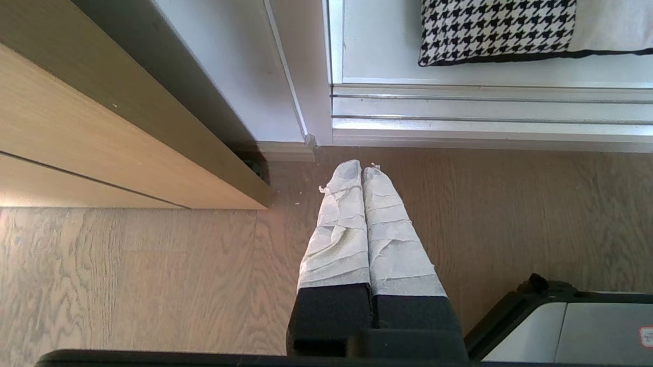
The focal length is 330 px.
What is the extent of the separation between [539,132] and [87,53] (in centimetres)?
68.8

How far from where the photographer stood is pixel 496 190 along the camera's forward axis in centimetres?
67.2

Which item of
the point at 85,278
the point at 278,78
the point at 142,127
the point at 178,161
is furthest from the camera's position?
the point at 85,278

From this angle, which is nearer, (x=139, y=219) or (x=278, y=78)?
(x=278, y=78)

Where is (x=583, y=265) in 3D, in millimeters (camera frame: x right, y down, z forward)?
(498, 151, 640)

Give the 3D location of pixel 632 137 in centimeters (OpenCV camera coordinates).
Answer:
(57.6, -9.4, 62.2)

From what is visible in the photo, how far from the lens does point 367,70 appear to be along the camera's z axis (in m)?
0.645

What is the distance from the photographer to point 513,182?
0.674 meters

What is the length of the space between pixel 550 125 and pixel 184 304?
77.8 centimetres

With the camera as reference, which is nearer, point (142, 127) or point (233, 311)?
point (142, 127)

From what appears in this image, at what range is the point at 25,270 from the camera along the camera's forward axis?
66.6 cm

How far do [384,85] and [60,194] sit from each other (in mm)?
582

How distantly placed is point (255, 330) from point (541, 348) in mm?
467

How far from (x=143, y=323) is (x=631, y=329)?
29.75 inches

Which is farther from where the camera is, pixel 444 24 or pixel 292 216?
pixel 292 216

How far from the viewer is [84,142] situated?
267 mm

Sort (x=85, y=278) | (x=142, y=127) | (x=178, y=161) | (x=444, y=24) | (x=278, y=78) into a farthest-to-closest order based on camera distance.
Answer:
(x=85, y=278), (x=444, y=24), (x=278, y=78), (x=178, y=161), (x=142, y=127)

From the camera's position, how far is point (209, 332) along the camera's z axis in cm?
63.4

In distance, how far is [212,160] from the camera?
14.34 inches

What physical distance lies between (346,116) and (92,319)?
63.5 centimetres

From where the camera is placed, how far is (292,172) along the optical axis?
687 mm

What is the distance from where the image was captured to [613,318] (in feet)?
1.228

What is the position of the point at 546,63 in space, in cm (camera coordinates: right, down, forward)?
(41.9, -23.8, 63.1)
